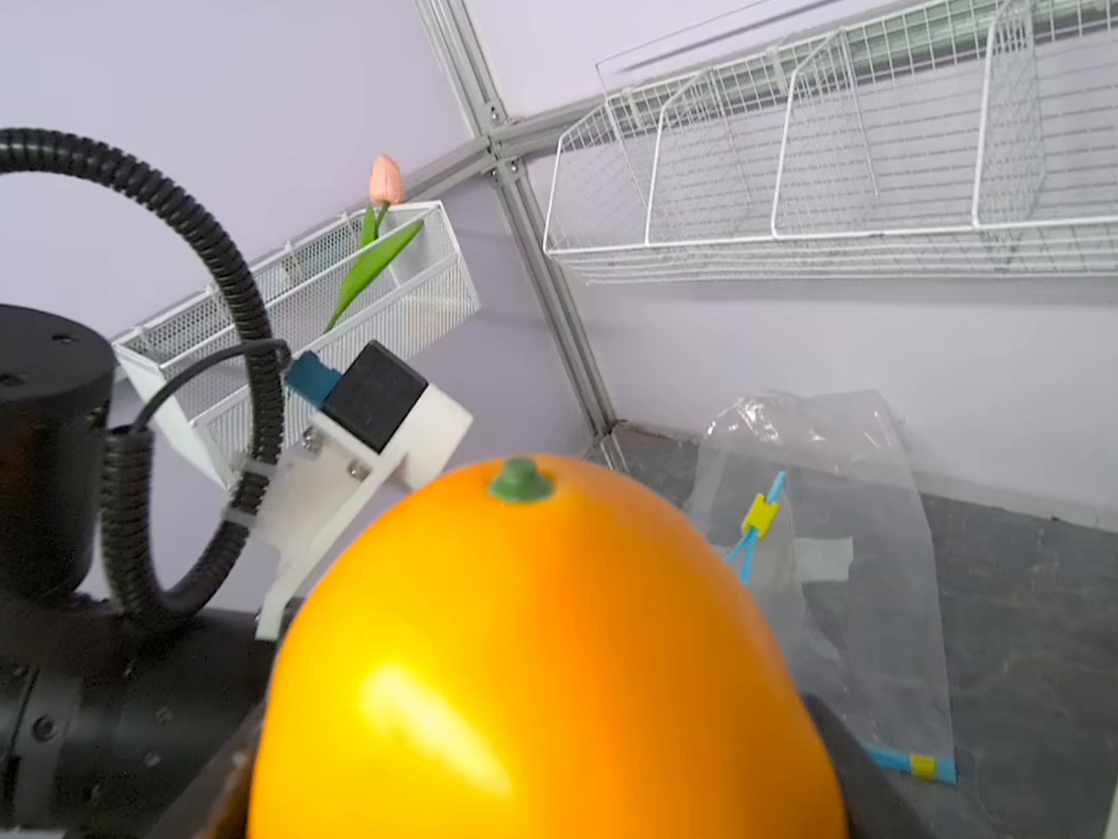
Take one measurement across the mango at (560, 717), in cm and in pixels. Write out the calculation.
Actual size ≈ 6.1 cm
Edges: (266, 717), (809, 717)
Apparent size = 809 - 266 = 543 px
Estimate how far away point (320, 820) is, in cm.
6.7
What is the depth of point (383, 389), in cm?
21.4
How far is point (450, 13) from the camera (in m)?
0.75
